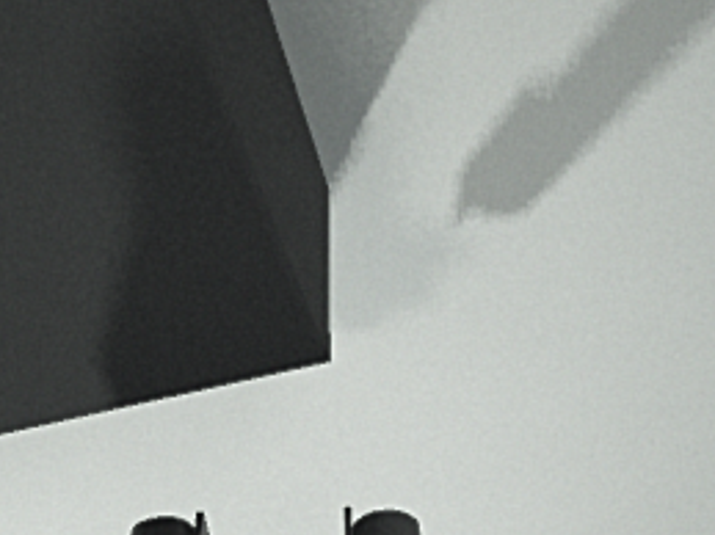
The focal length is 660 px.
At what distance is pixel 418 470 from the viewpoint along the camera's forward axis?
0.185 metres

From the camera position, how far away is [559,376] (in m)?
0.166

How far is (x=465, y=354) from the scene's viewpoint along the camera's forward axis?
0.527 feet

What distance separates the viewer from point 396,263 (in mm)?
145

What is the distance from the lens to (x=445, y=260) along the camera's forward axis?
0.476ft

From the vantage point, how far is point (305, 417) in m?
0.172

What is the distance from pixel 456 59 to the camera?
0.398 ft

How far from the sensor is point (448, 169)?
0.437 feet
